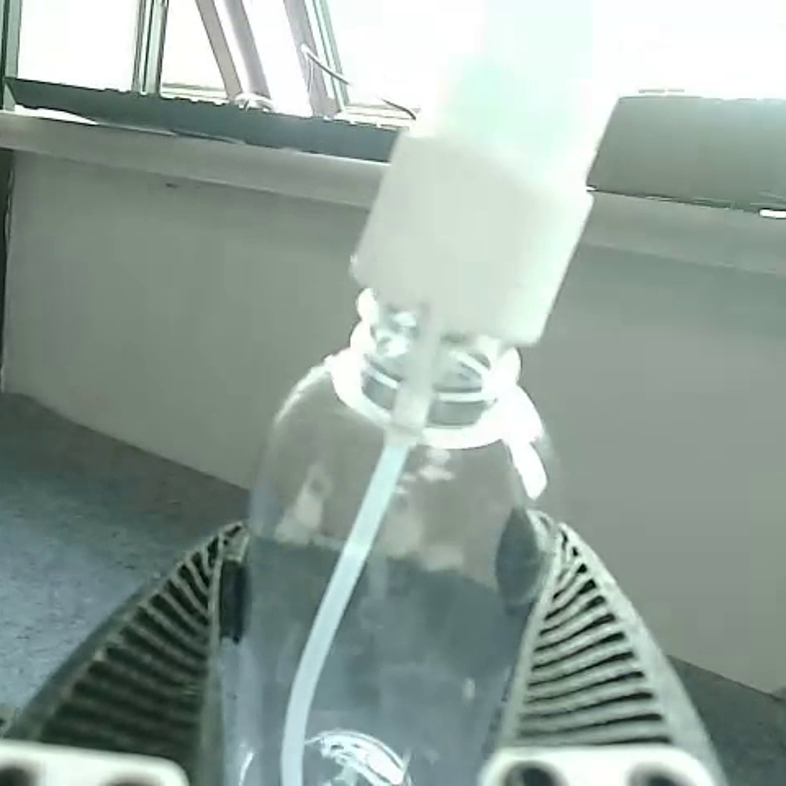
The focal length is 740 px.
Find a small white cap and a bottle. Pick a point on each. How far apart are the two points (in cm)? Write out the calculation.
Small white cap: pixel (482, 205), depth: about 9.4 cm
Bottle: pixel (428, 637), depth: about 11.1 cm
Offset across the image: about 6.1 cm
Depth offset = 11.1 - 9.4 = 1.7 cm
Straight-line distance = sqrt(offset across the image^2 + depth offset^2) = sqrt(6.1^2 + 1.7^2) = 6.3 cm
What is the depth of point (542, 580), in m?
0.112
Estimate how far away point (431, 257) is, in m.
0.097
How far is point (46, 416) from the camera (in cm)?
71.1
